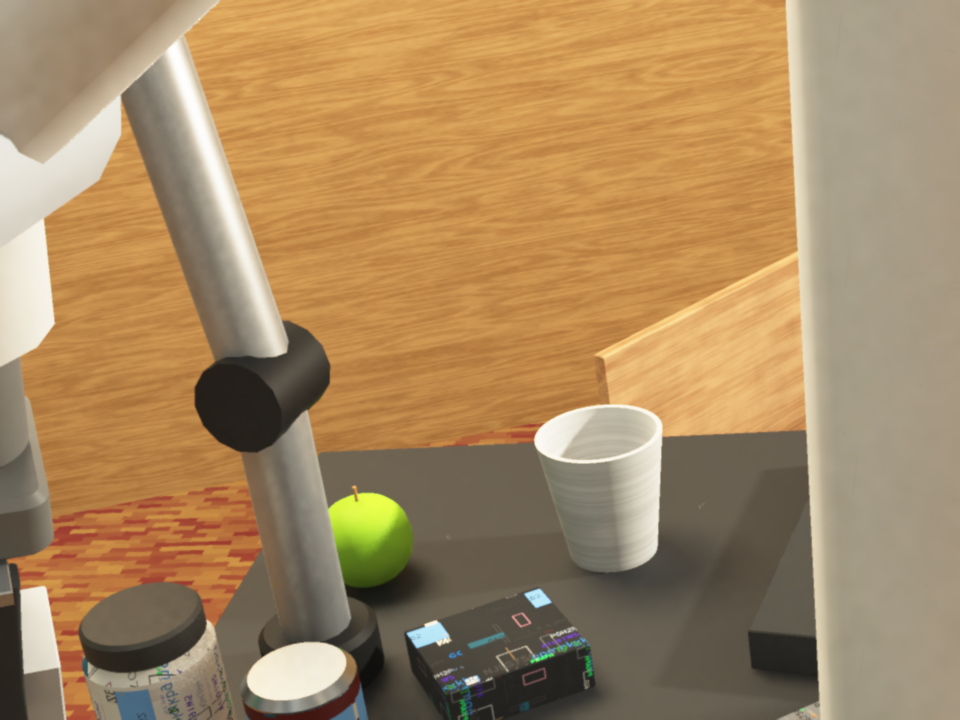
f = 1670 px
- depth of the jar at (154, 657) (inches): 30.3
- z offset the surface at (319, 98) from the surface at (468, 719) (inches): 80.5
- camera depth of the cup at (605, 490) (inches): 39.9
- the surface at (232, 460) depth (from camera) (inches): 125.8
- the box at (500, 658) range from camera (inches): 36.4
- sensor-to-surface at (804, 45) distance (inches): 17.0
